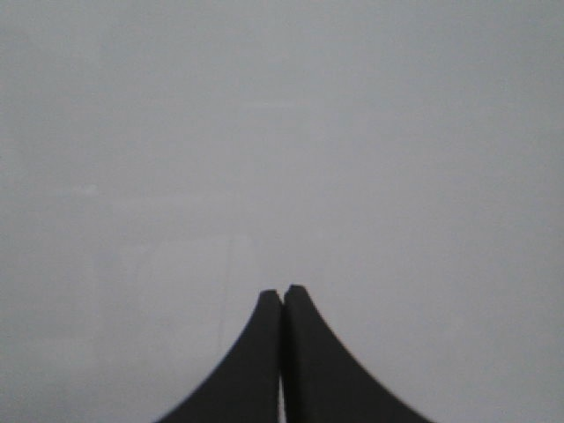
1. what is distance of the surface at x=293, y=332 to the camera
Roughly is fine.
From where the picture was taken, the surface at x=293, y=332 is about 0.09 m away.
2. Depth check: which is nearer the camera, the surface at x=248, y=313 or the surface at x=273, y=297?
Of the two, the surface at x=248, y=313 and the surface at x=273, y=297, the one nearest the camera is the surface at x=273, y=297.
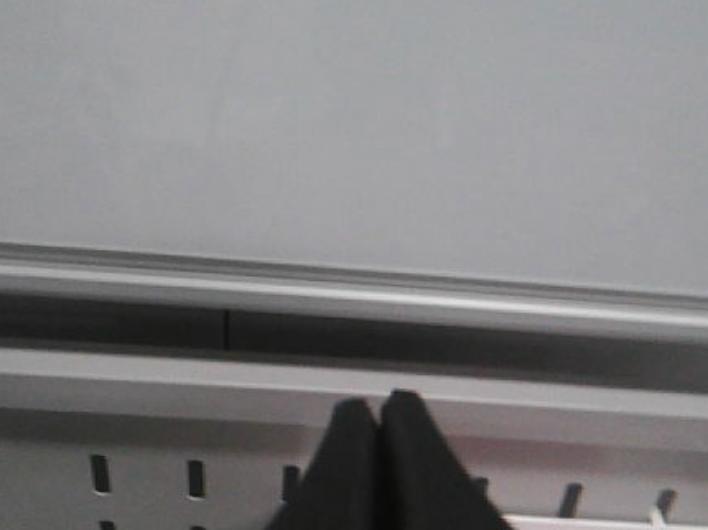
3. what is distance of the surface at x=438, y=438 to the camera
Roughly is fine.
From where the picture was taken, the surface at x=438, y=438 is about 0.10 m away.
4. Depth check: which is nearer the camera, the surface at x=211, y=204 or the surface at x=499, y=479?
Of the two, the surface at x=211, y=204 and the surface at x=499, y=479, the one nearest the camera is the surface at x=211, y=204.
